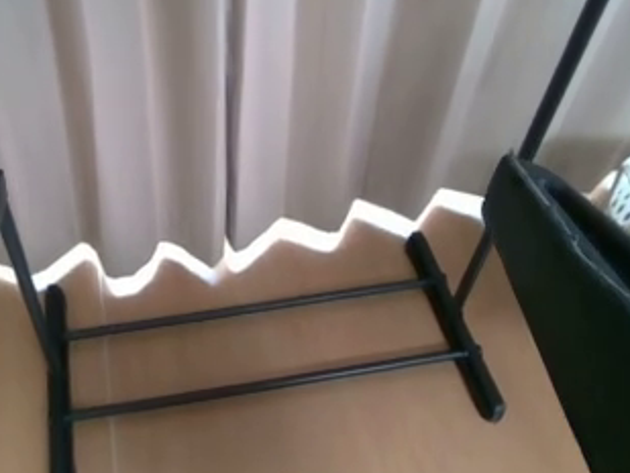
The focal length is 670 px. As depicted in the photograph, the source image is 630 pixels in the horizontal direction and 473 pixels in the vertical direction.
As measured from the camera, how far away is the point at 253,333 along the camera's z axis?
130.6 centimetres

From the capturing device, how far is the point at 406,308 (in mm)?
1383

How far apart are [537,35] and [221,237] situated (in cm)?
66.9

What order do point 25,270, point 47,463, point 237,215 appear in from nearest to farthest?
point 25,270, point 47,463, point 237,215

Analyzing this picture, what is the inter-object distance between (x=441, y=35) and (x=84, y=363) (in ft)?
2.81

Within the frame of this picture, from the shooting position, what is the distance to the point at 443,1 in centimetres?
108.9

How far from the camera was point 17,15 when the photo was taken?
0.86 metres

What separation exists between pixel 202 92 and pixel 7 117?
31.2 centimetres

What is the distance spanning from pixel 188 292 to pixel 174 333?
9.8 cm

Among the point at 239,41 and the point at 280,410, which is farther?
the point at 280,410

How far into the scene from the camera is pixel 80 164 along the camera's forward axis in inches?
42.87

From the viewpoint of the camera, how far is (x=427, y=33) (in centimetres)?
114.2

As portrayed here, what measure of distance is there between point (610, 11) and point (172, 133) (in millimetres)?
773

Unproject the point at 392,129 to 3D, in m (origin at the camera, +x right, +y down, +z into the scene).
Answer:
(0.142, -0.206, 1.317)

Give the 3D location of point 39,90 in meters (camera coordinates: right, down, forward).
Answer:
(-0.421, -0.225, 0.969)

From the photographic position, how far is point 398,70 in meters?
1.21

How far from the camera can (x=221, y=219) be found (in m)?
1.28

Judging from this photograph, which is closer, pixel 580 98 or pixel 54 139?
pixel 54 139

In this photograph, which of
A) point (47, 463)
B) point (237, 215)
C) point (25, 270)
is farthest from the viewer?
point (237, 215)

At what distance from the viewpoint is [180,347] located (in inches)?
49.84

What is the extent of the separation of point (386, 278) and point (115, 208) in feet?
1.90

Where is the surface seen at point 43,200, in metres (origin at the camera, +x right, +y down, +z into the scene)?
(-0.489, -0.065, 1.148)

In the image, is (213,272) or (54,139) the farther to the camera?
(213,272)
